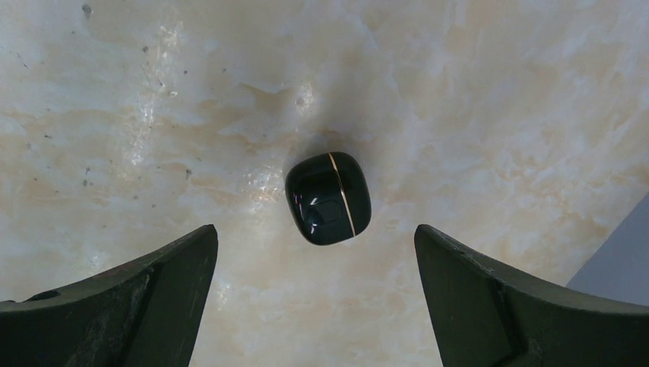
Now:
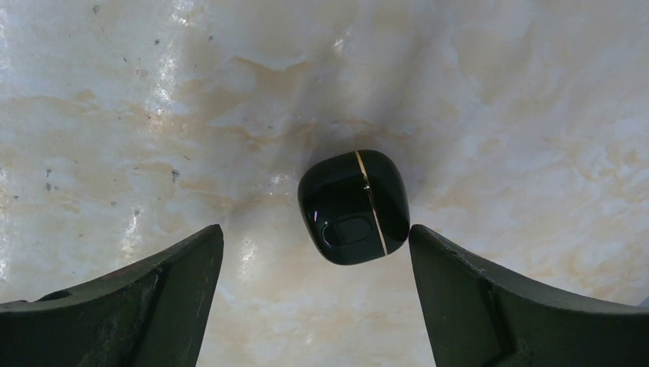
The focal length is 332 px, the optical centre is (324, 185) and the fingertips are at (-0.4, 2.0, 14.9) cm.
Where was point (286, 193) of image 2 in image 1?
[275, 188]
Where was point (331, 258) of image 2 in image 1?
[311, 238]
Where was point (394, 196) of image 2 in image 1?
[358, 185]
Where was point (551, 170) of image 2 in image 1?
[475, 171]
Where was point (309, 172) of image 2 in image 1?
[293, 169]
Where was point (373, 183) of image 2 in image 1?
[342, 176]
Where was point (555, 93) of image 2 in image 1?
[468, 112]
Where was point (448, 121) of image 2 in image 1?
[396, 132]
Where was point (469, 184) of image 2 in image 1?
[416, 182]
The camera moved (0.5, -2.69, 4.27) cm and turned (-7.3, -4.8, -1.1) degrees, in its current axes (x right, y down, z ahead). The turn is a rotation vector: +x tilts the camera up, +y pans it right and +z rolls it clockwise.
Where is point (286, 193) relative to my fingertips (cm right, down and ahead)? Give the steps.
Match in image 1: (275, 188)
Lens distortion: small
Corrected for the turn = (275, 188) rotated by (7.3, 4.8, 1.1) degrees = (303, 145)
Disparity in y = 145 − 193 = -48 px
Pixels from centre = 145 − 185 = -40 px
Depth = (focal length × move down − pixels from centre × move ahead) ÷ disparity = (332 × (-2.69) − (-40) × 4.27) ÷ (-48) = (-893.08 − (-170.8)) ÷ (-48) = -722.28 ÷ (-48) = 15.0 cm
Right of the camera = (x − centre x) × depth ÷ focal length = (286 − 324) × 15.0 ÷ 332 = -1.7 cm
Down from the camera = (y − centre y) × depth ÷ focal length = (193 − 185) × 15.0 ÷ 332 = 0.4 cm
Offset = (right, down, depth) − fingertips = (-1.7, 0.4, 15.0) − (-0.4, 2.0, 14.9) = (-1.3, -1.6, 0.1) cm
Between the fingers? maybe
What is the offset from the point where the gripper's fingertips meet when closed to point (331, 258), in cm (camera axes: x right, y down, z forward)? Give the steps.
Match in image 1: (311, 238)
Lens distortion: small
Corrected for the turn = (311, 238) rotated by (7.3, 4.8, 1.1) degrees = (338, 195)
Disparity in y = 195 − 258 = -63 px
Pixels from centre = 195 − 185 = 10 px
Depth = (focal length × move down − pixels from centre × move ahead) ÷ disparity = (332 × (-2.69) − 10 × 4.27) ÷ (-63) = (-893.08 − 42.7) ÷ (-63) = -935.78 ÷ (-63) = 14.9 cm
Right of the camera = (x − centre x) × depth ÷ focal length = (331 − 324) × 14.9 ÷ 332 = 0.3 cm
Down from the camera = (y − centre y) × depth ÷ focal length = (258 − 185) × 14.9 ÷ 332 = 3.3 cm
Offset = (right, down, depth) − fingertips = (0.3, 3.3, 14.9) − (-0.4, 2.0, 14.9) = (0.7, 1.3, 0.0) cm
Between the fingers? yes
